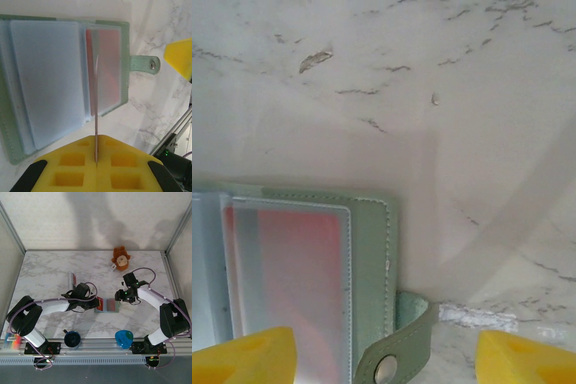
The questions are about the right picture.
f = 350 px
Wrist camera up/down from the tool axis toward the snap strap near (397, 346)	down
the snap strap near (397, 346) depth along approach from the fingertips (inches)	0.6
